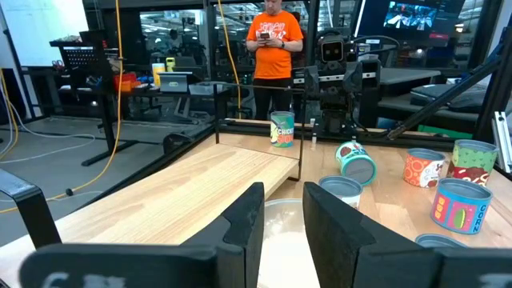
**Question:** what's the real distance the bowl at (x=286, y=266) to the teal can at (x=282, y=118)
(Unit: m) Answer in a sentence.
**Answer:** The bowl at (x=286, y=266) and the teal can at (x=282, y=118) are 0.43 m apart.

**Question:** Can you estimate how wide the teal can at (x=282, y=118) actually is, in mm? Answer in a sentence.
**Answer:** The estimated width of the teal can at (x=282, y=118) is 61 mm.

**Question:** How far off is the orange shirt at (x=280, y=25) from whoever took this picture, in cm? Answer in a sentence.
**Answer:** Measured from the camera, the orange shirt at (x=280, y=25) is 221 cm away.

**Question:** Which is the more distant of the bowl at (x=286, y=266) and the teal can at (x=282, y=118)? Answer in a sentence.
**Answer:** Given the bowl at (x=286, y=266) and the teal can at (x=282, y=118), the farther one from the lens is the teal can.

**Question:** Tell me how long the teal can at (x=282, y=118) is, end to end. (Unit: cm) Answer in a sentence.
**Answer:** The estimated length of the teal can at (x=282, y=118) is 9 cm.

